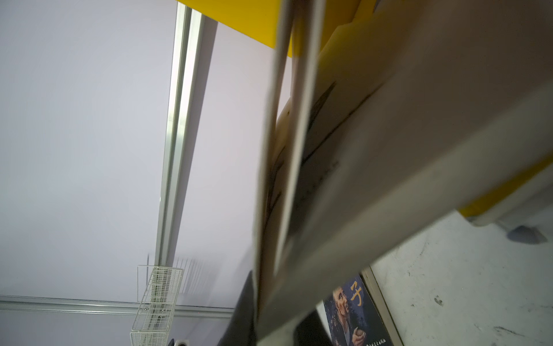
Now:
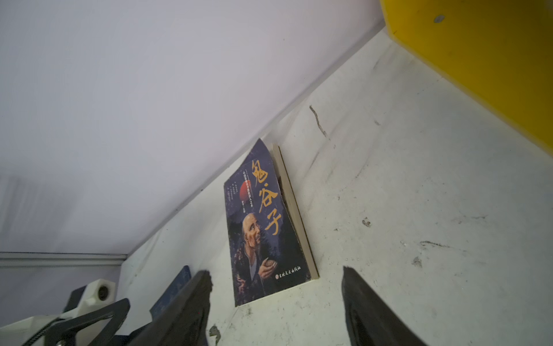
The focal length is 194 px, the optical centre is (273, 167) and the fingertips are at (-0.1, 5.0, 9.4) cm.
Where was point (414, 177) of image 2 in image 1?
[474, 259]
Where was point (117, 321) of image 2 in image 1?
out of view
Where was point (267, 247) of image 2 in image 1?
[355, 317]
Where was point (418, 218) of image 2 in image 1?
[486, 301]
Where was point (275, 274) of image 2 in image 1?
[365, 343]
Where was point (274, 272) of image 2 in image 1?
[364, 342]
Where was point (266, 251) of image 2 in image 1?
[355, 321]
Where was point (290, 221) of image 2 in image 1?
[369, 295]
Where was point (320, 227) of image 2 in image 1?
[398, 302]
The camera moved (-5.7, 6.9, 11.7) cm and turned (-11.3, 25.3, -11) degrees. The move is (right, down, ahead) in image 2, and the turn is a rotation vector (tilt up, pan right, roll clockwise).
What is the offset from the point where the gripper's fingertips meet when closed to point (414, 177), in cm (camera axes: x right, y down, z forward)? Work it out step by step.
Match in image 1: (474, 259)
Lens distortion: small
Without the rotation = (474, 259) rotated by (11.3, -25.3, 11) degrees = (329, 218)
Disparity in x = 329 − 414 = -85 px
Pixels from centre = 329 − 273 = 56 px
Depth = (focal length × move right − pixels from centre × move ahead) ÷ disparity = (194 × (-5.7) − 56 × 11.7) ÷ (-85) = (-1105.8 − 655.2) ÷ (-85) = -1761 ÷ (-85) = 20.7 cm
Right of the camera = (x − centre x) × depth ÷ focal length = (414 − 273) × 20.7 ÷ 194 = 15.0 cm
Down from the camera = (y − centre y) × depth ÷ focal length = (177 − 167) × 20.7 ÷ 194 = 1.1 cm
From the fingertips = (right, down, depth) − fingertips = (15.0, 1.1, 20.7) − (-0.1, 5.0, 9.4) = (15.1, -3.9, 11.3) cm
Between the fingers? no
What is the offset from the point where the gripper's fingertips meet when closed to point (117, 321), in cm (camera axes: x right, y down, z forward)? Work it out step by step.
Match in image 1: out of view, so can't triangulate
Estimated depth ≈ 21.6 cm
Right of the camera ≈ -17.3 cm
Down from the camera ≈ 16.0 cm
From the fingertips = (right, down, depth) − fingertips = (-17.3, 16.0, 21.6) − (-0.1, 5.0, 9.4) = (-17.2, 11.0, 12.2) cm
Between the fingers? no
